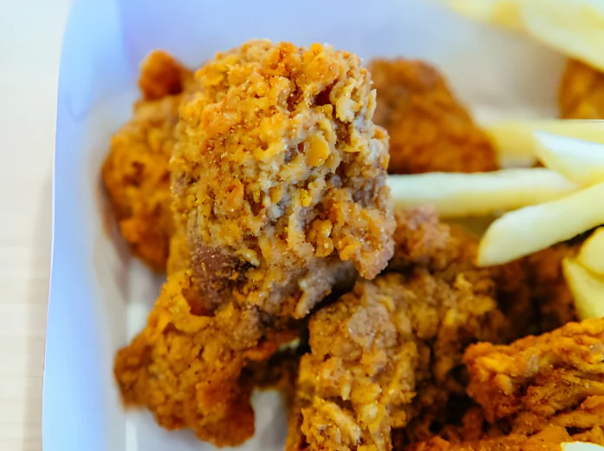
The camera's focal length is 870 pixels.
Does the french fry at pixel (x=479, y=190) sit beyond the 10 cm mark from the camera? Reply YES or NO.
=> YES
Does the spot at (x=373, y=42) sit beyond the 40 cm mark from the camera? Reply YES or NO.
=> NO
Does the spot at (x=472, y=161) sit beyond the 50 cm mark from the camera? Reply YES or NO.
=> NO
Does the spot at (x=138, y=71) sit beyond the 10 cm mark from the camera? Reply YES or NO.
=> YES
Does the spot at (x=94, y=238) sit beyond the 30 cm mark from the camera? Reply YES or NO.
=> NO
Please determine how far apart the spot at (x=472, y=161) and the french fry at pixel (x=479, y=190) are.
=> 1.8 cm
